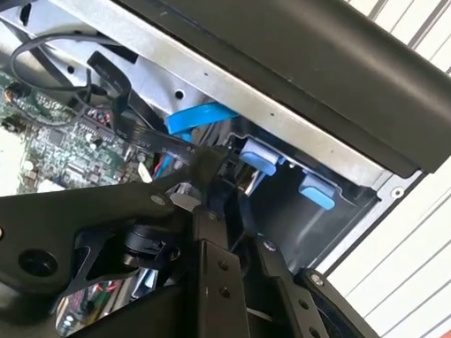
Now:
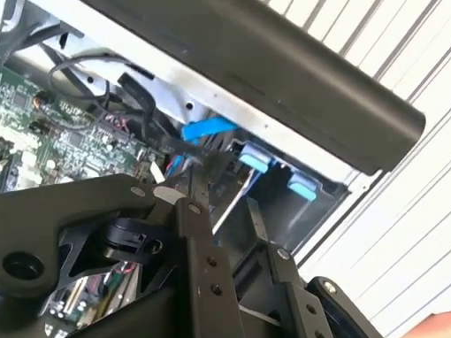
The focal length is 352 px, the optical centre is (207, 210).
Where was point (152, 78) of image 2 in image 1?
[134, 61]
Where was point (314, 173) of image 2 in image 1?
[332, 175]
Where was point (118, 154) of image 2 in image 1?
[104, 154]
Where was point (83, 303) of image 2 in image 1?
[70, 318]
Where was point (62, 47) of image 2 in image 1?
[24, 23]
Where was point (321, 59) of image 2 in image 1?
[346, 25]
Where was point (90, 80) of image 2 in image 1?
[71, 70]
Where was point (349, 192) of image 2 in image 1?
[378, 199]
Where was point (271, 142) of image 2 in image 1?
[278, 134]
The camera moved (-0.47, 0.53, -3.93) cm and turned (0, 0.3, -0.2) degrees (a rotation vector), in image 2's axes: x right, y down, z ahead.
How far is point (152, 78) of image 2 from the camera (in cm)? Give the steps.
In image 1: (134, 61)
Lens distortion: small
With the camera's turn undone = (134, 61) rotated by (0, -0.3, 0.2) degrees = (133, 61)
Disparity in x = 133 - 152 = -19 px
Pixels from centre = 133 - 207 = -74 px
Depth = (focal length × move right - pixels from centre × move ahead) / disparity = (352 × (-0.47) - (-74) × (-3.93)) / (-19) = (-165.44 - 290.82) / (-19) = -456.26 / (-19) = 24.0 cm
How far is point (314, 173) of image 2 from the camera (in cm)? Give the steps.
In image 1: (332, 175)
Lens distortion: small
With the camera's turn undone = (332, 175) rotated by (0, -0.3, 0.2) degrees = (330, 175)
Disparity in x = 330 - 314 = 16 px
Pixels from centre = 330 - 207 = 123 px
Depth = (focal length × move right - pixels from centre × move ahead) / disparity = (352 × (-0.47) - 123 × (-3.93)) / 16 = (-165.44 - (-483.39)) / 16 = 317.95 / 16 = 19.9 cm
